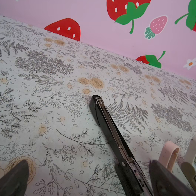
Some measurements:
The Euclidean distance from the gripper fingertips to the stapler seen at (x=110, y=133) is 14.6 centimeters.
